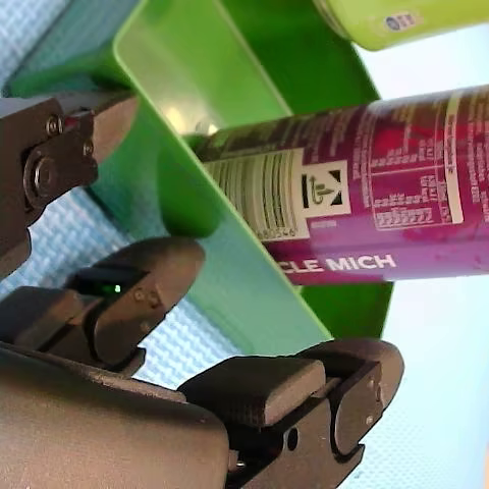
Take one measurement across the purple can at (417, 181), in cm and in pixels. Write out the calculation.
Actual size ≈ 4.7 cm
Endpoints: (407, 98), (429, 276)
Size in pixels = √((429 − 407)² + (276 − 98)²) = 179 px
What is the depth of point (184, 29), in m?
0.233
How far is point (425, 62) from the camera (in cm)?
45.1
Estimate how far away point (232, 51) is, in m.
0.254
